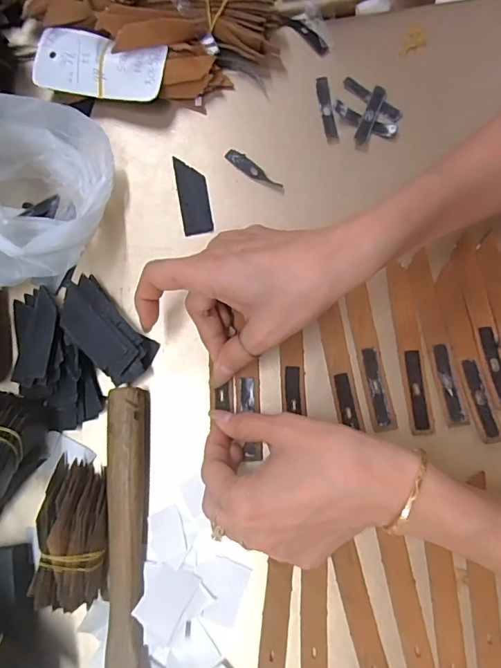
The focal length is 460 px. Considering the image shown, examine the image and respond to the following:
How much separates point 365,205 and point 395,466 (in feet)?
0.66

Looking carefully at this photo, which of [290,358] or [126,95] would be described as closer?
[290,358]

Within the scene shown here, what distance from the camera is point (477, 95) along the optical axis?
1.183ft

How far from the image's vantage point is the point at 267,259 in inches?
10.18

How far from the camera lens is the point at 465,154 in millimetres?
273

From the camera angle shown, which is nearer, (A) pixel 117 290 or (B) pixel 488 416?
(B) pixel 488 416

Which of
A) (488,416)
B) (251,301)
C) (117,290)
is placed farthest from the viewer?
(117,290)

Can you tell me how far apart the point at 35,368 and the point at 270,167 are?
0.23 metres

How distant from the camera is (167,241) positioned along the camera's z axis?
1.144 feet

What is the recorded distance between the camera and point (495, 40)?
36.9 cm

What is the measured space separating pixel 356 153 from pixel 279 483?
0.845ft

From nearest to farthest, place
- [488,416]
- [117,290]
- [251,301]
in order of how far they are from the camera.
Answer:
[251,301]
[488,416]
[117,290]

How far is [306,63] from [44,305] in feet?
0.93

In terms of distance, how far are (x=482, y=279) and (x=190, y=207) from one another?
222mm

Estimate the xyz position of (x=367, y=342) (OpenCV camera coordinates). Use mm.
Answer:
(83, 6, 323)

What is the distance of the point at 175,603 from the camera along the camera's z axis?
289 mm

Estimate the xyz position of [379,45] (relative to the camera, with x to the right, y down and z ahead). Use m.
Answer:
(0.106, -0.236, 0.376)

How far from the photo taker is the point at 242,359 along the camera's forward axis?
29.4 centimetres

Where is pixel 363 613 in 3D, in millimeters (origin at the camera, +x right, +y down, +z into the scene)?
(71, 175, 288)

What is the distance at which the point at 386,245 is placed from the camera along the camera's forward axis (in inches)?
9.93

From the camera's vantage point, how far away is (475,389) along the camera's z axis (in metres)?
0.31

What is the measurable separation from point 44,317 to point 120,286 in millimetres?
57

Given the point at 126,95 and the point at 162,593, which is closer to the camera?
the point at 162,593
